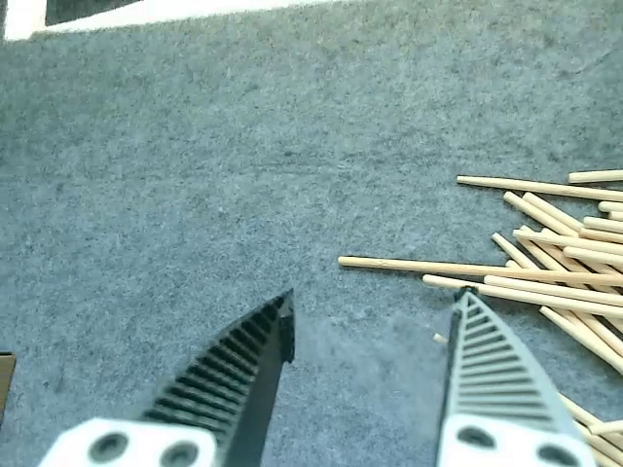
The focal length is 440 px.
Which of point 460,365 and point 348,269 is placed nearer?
point 460,365

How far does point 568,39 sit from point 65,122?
0.386m

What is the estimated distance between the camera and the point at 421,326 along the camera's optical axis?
25.2cm

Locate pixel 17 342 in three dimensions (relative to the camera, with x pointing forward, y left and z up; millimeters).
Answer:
(342, 228, -85)

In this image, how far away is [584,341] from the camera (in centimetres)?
21.8

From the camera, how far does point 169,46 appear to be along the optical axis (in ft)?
1.197

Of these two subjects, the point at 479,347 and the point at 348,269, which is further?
the point at 348,269

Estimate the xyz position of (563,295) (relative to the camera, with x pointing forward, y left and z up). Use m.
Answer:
(0.225, -0.129, -0.032)

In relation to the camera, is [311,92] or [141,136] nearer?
[311,92]

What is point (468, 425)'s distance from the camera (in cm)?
7.5

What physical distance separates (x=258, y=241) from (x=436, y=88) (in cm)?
15.3

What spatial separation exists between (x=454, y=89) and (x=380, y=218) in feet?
0.311

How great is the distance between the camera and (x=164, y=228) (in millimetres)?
324

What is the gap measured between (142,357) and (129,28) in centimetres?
27.9

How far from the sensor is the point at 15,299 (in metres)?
0.353

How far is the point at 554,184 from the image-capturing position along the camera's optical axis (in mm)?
243

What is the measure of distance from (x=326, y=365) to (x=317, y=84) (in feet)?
0.627

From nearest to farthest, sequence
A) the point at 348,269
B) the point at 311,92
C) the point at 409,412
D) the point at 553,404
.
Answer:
the point at 553,404
the point at 409,412
the point at 348,269
the point at 311,92

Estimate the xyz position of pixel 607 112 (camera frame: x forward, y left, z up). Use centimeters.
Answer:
(24.8, -16.8, 6.8)

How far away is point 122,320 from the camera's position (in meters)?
0.317

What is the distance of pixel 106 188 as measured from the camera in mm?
350

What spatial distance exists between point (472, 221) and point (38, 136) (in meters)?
0.368

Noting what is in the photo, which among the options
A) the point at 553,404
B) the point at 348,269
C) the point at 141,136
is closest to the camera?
the point at 553,404
